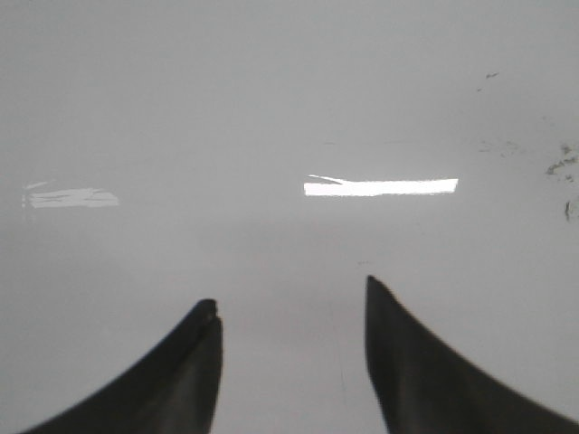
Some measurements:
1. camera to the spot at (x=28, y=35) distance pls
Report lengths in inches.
about 15.1 in
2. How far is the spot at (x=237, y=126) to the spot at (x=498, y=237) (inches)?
about 8.5 in
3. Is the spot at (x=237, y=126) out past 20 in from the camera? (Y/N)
N
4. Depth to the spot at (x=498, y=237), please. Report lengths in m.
about 0.335 m
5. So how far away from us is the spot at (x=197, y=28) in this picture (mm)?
about 360 mm
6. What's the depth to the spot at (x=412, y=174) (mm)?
about 338 mm
